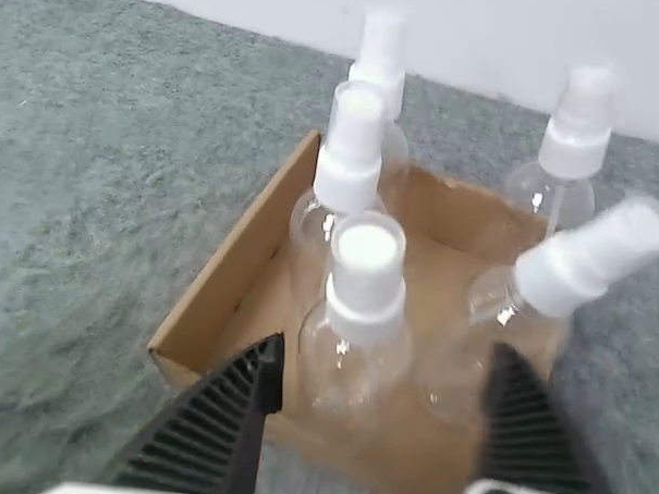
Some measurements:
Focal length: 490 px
estimated depth of the point at 97,97: 34.1 centimetres.
farther from camera (the point at 528,202 vs the point at 256,105): The point at 256,105.
camera depth of the point at 93,144: 31.8 centimetres.
the point at 261,118 distance from viewpoint: 34.0 centimetres.
the point at 388,464 camera depth: 22.4 centimetres.
camera depth of the point at 615,474: 22.7 centimetres.
range the point at 256,105 to the point at 97,97: 10.7 centimetres.
